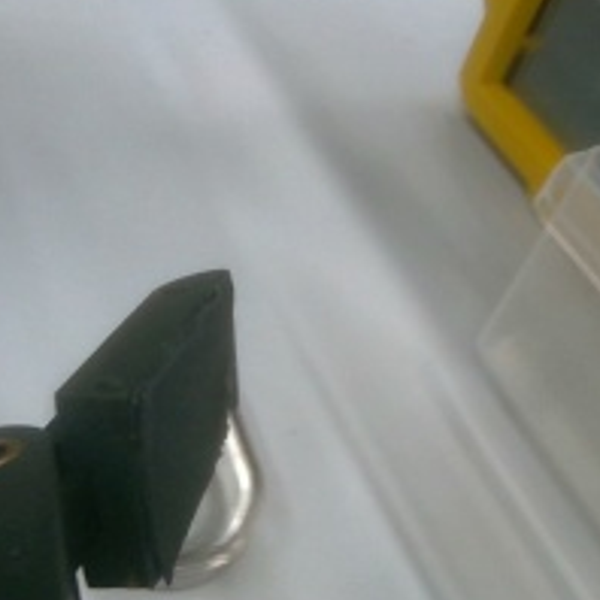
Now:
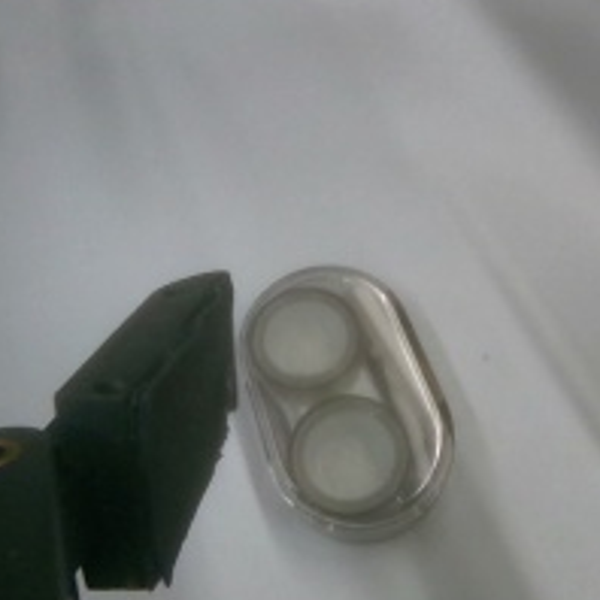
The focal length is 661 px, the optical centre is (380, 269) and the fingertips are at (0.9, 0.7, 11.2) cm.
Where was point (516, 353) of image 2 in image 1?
[320, 427]
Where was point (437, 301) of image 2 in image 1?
[254, 381]
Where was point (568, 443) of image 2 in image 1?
[357, 505]
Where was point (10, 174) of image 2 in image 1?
out of view
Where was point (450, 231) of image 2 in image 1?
[270, 322]
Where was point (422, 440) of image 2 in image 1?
[234, 496]
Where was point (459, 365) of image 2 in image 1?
[268, 435]
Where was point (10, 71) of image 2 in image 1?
out of view
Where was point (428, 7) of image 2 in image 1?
[268, 133]
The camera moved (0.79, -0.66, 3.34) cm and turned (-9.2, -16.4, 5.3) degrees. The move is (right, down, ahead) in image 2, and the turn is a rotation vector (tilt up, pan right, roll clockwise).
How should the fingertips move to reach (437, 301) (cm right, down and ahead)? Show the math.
Same point in image 1: (254, 381)
Lens distortion: small
Without the rotation = (254, 381) rotated by (9.2, 16.4, -5.3) degrees = (451, 275)
Shift in y = 275 - 301 = -26 px
Pixels from centre = 275 - 269 = 6 px
Depth = (focal length * move down - pixels from centre * move ahead) / shift = (661 * (-0.66) - 6 * 3.34) / (-26) = (-436.26 - 20.04) / (-26) = -456.3 / (-26) = 17.6 cm
Right of the camera = (x - centre x) * depth / focal length = (437 - 380) * 17.6 / 661 = 1.5 cm
Down from the camera = (y - centre y) * depth / focal length = (301 - 269) * 17.6 / 661 = 0.9 cm
From the fingertips = (right, down, depth) - fingertips = (1.5, 0.9, 17.6) - (0.9, 0.7, 11.2) = (0.6, 0.2, 6.4) cm
Would closing now pinch that exact spot? no
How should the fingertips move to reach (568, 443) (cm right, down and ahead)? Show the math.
Same point in image 1: (357, 505)
Lens distortion: small
Without the rotation = (357, 505) rotated by (9.2, 16.4, -5.3) degrees = (564, 389)
Shift in y = 389 - 443 = -54 px
Pixels from centre = 389 - 269 = 120 px
Depth = (focal length * move down - pixels from centre * move ahead) / shift = (661 * (-0.66) - 120 * 3.34) / (-54) = (-436.26 - 400.8) / (-54) = -837.06 / (-54) = 15.5 cm
Right of the camera = (x - centre x) * depth / focal length = (568 - 380) * 15.5 / 661 = 4.4 cm
Down from the camera = (y - centre y) * depth / focal length = (443 - 269) * 15.5 / 661 = 4.1 cm
From the fingertips = (right, down, depth) - fingertips = (4.4, 4.1, 15.5) - (0.9, 0.7, 11.2) = (3.5, 3.4, 4.3) cm
Would closing now pinch that exact spot? no
